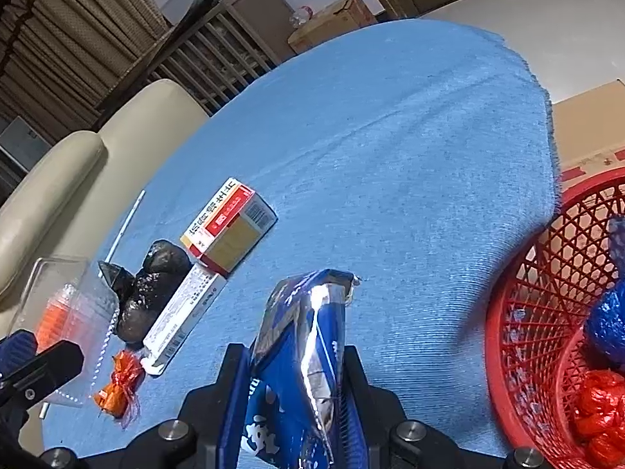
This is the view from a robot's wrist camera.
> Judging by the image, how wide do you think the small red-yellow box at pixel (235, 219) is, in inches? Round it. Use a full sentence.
The small red-yellow box at pixel (235, 219) is roughly 3 in across.
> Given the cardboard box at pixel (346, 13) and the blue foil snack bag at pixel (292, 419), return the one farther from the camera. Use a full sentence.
Of the cardboard box at pixel (346, 13) and the blue foil snack bag at pixel (292, 419), the one sitting further away is the cardboard box.
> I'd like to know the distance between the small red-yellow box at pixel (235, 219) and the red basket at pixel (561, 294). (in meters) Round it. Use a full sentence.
Measured in 3D, the distance from the small red-yellow box at pixel (235, 219) to the red basket at pixel (561, 294) is 0.30 m.
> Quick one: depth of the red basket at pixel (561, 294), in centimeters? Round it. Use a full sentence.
In camera coordinates, the red basket at pixel (561, 294) has a depth of 27 cm.
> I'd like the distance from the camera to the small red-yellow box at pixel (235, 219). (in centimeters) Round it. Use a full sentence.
The camera sees the small red-yellow box at pixel (235, 219) at a depth of 36 cm.
